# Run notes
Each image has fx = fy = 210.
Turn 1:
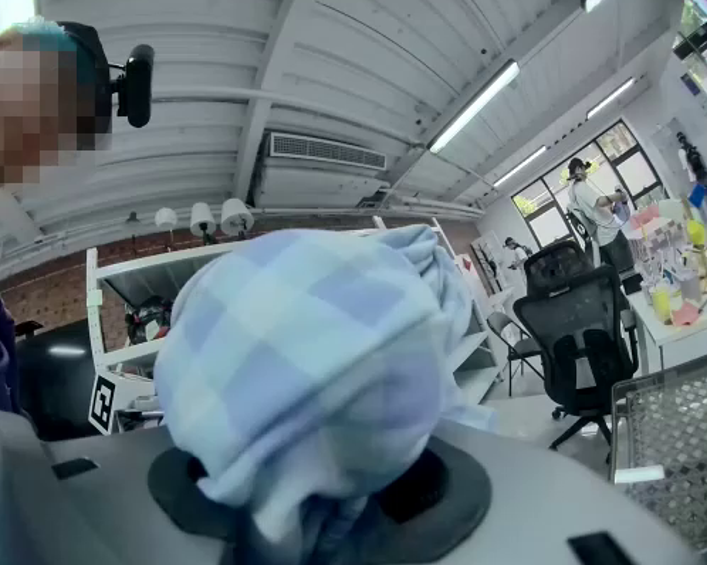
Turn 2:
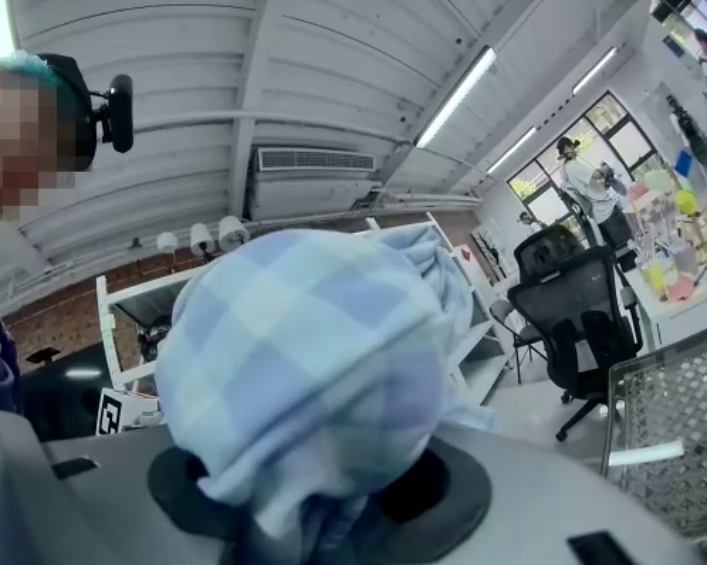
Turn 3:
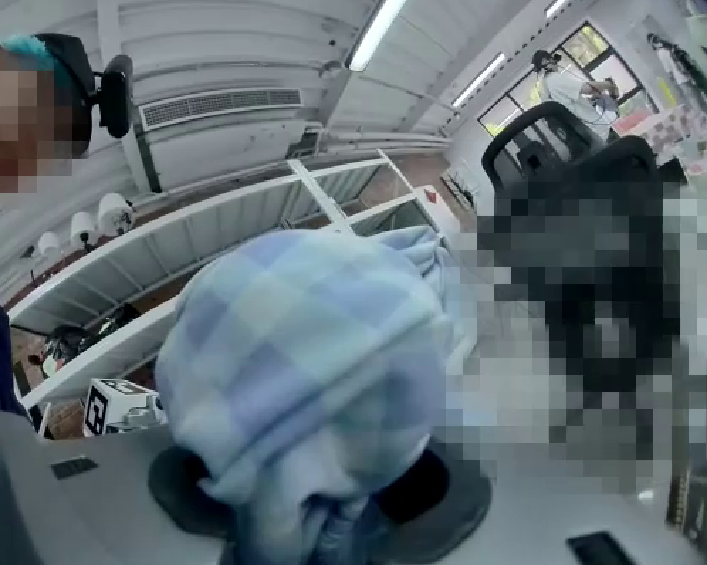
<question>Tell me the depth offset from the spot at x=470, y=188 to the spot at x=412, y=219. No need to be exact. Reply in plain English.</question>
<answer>Depth difference is -1.3 m.</answer>
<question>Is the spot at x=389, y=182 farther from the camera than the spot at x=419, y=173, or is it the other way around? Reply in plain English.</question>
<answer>My answer is the spot at x=419, y=173.</answer>
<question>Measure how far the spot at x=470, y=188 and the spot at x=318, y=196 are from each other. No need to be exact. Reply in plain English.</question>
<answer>3.2 m</answer>
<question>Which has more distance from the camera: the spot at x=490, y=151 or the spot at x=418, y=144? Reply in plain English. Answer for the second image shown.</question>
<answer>The more distant is the spot at x=490, y=151.</answer>
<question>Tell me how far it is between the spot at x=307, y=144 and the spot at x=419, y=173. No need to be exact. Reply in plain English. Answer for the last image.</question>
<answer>My estimate is 2.3 m.</answer>
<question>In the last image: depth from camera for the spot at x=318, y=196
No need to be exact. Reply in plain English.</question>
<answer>About 1.3 m from the camera.</answer>
